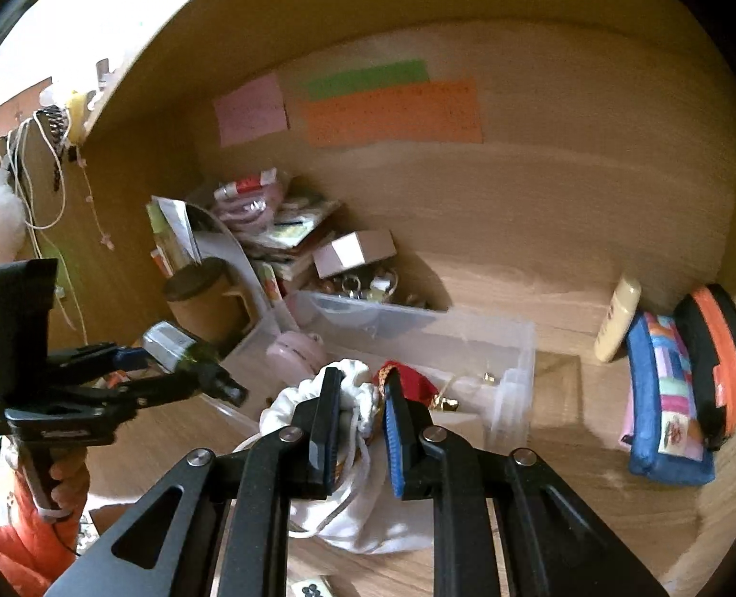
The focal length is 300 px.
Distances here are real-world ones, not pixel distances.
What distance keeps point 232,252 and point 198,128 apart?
28.6cm

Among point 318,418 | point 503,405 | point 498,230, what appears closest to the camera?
point 318,418

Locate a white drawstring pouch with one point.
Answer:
[357, 523]

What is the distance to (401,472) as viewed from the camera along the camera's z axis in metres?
0.067

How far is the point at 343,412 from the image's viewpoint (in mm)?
105

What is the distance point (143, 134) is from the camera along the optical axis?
0.323 m

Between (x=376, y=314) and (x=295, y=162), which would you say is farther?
(x=295, y=162)

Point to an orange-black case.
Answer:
(716,355)

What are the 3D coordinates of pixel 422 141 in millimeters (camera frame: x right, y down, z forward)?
(58, -165, 276)

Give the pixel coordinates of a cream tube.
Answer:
(618,320)

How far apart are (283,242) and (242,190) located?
110mm

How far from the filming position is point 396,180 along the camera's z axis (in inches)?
12.51

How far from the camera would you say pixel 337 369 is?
116mm

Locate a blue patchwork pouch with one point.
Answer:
[668,413]

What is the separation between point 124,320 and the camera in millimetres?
356

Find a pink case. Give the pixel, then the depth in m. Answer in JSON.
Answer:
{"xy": [295, 353], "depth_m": 0.266}

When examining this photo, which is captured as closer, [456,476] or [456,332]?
[456,476]

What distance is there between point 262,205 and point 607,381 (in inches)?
17.38

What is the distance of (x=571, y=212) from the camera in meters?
0.239

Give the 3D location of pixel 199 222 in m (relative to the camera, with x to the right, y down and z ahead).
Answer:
(-0.205, -0.094, 0.311)

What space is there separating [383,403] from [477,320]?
0.164 meters

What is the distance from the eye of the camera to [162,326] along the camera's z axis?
0.585 ft
